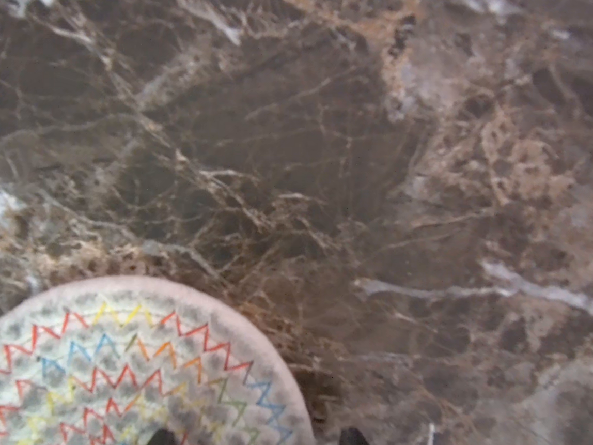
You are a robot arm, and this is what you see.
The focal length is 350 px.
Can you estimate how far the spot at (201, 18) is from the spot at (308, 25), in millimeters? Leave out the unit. 29
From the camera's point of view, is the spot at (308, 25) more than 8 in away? Nope.
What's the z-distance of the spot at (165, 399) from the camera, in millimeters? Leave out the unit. 86
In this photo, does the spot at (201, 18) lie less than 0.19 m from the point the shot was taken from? Yep.
